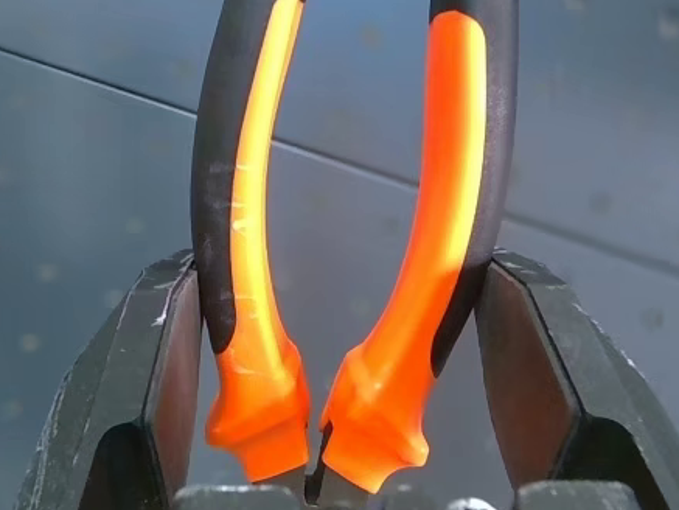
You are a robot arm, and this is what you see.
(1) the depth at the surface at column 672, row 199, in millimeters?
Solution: 177 millimeters
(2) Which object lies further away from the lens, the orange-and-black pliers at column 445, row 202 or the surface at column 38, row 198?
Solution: The surface at column 38, row 198
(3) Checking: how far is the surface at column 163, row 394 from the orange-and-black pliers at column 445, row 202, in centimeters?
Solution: 6 centimeters
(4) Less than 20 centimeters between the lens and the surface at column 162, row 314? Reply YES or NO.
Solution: YES
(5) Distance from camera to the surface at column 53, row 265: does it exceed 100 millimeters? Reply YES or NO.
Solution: YES
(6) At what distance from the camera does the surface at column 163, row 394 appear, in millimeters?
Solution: 93 millimeters
